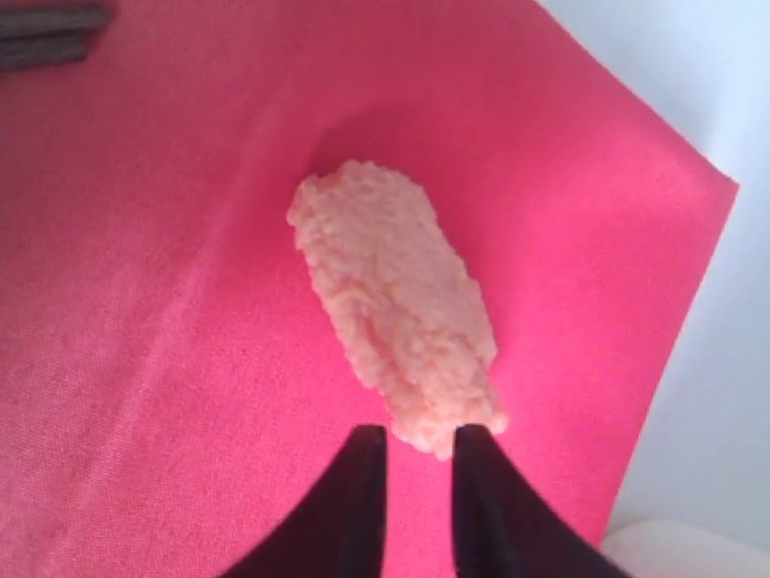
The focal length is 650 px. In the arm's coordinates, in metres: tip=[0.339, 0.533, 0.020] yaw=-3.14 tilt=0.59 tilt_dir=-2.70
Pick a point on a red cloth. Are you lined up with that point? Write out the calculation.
Red cloth: pixel (179, 393)
Where the gripper would land: (330, 410)
Offset right in the image ≈ -0.033 m
Offset up in the image ≈ 0.009 m
Image right, in the arm's axes = (cos(yaw), sin(yaw)) = (cos(-3.14), sin(-3.14)) = (-1.000, -0.002)
Image up, in the arm's axes = (-sin(yaw), cos(yaw)) = (0.002, -1.000)
Move = offset right × image right + offset up × image up = -0.033 × (-1.000, -0.002) + 0.009 × (0.002, -1.000) = (0.033, -0.009) m
Target = tip + move = (0.339, 0.533) + (0.033, -0.009) = (0.372, 0.524) m
Length of the move = √(0.033² + (-0.009)²) = 0.034 m
Lined up (within 0.02 m)? 0.034 ≥ 0.02, so no
